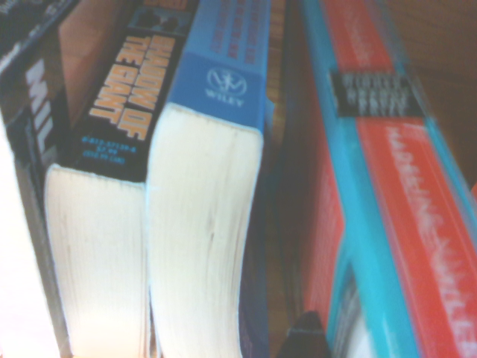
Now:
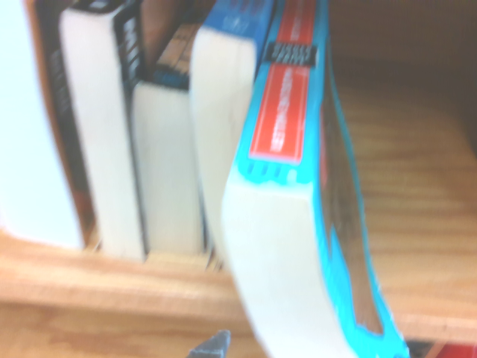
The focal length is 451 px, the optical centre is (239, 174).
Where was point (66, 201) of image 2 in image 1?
out of view
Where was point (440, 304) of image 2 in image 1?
out of view
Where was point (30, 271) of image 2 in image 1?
out of view
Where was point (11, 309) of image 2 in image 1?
out of view
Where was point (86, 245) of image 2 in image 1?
out of view
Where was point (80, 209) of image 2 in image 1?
out of view
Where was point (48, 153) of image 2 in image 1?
out of view
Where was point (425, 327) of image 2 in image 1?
out of view
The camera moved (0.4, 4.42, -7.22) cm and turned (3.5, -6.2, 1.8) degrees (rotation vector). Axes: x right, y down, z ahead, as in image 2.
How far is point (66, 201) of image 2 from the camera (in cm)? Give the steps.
Match in image 1: out of view, so can't triangulate
Estimated depth ~ 21.1 cm
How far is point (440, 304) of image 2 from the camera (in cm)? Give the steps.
Match in image 1: out of view, so can't triangulate
Estimated depth ~ 23.8 cm
